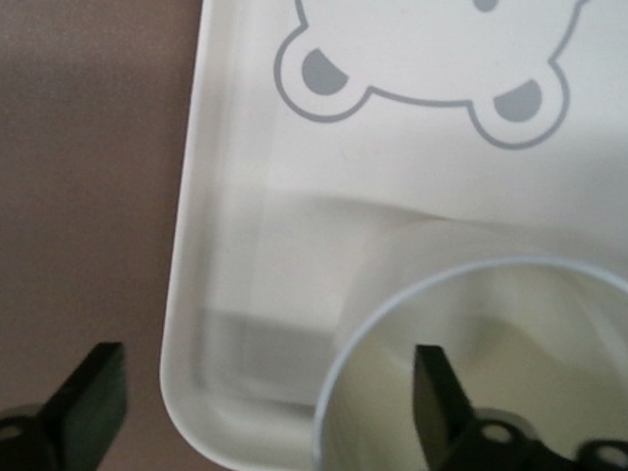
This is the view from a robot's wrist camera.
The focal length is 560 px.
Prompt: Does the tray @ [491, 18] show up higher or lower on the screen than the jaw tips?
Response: In the image, the tray @ [491, 18] appears higher than the jaw tips.

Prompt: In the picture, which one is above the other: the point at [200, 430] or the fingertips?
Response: In the picture, the fingertips are above the point at [200, 430].

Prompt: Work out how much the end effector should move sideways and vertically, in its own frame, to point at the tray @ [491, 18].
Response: Shift 6.9 cm to the right and 10.8 cm up.

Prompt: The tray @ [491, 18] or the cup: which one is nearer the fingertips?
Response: The nearer one: the cup.

